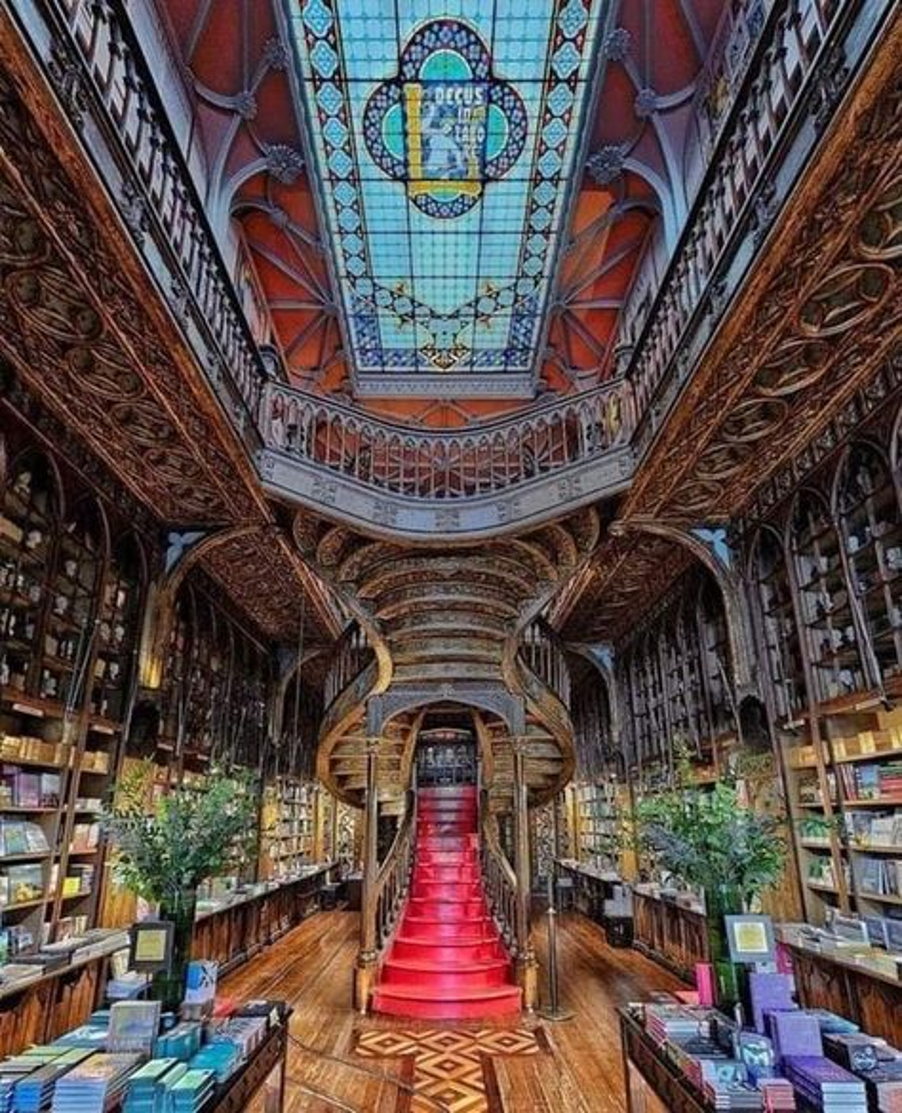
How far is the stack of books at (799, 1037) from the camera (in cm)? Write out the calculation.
Endpoints: (769, 1033), (821, 1033)
Real size ≈ 17.0 cm
Size in pixels = 821 − 769 = 52 px
Focal length ≈ 700 px
Depth = focal length × real size / size in pixels = 700 × 17.0 / 52 = 228.8 cm
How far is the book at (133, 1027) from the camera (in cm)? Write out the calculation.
Endpoints: (107, 1028), (159, 1028)
Real size ≈ 17.7 cm
Size in pixels = 159 − 107 = 52 px
Depth = focal length × real size / size in pixels = 700 × 17.7 / 52 = 238.3 cm
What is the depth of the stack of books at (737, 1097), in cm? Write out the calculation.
Endpoints: (705, 1097), (762, 1097)
Real size ≈ 16.4 cm
Size in pixels = 762 − 705 = 57 px
Depth = focal length × real size / size in pixels = 700 × 16.4 / 57 = 201.4 cm
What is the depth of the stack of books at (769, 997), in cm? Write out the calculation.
Endpoints: (763, 970), (763, 1033)
Real size ≈ 21.7 cm
Size in pixels = 1033 − 970 = 63 px
Depth = focal length × real size / size in pixels = 700 × 21.7 / 63 = 241.1 cm
